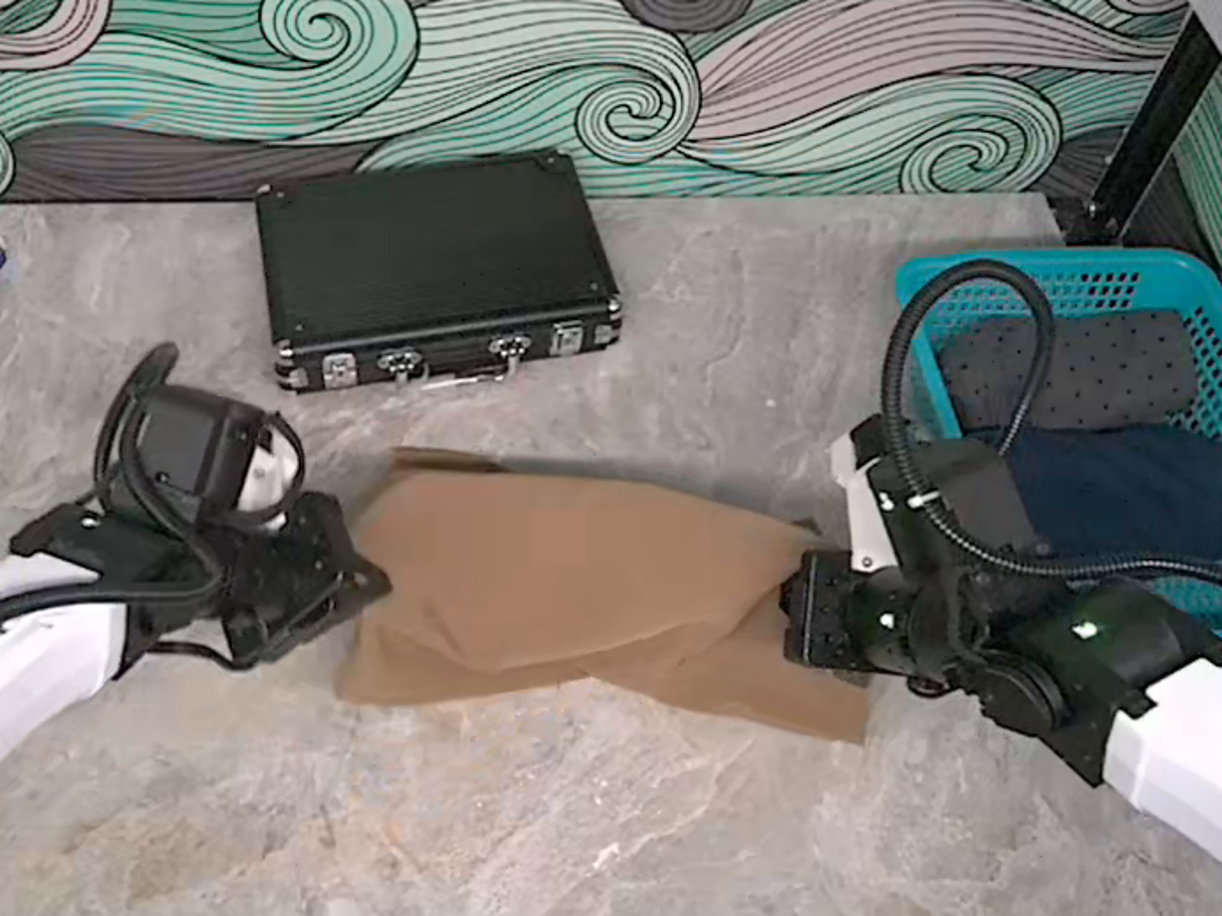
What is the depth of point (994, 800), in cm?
87.8
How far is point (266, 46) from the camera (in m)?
1.151
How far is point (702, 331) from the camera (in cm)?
114.1
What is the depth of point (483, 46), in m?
1.143
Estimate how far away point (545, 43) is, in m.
1.136
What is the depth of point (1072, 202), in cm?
127.0
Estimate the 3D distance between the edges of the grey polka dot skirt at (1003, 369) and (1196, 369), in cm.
15.1
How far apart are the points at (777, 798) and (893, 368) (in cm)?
38.7
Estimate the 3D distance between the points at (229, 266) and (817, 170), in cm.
57.8
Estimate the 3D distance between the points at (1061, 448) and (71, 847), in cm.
76.4
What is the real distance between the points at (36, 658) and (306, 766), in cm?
38.5
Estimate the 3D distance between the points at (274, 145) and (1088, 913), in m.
0.879
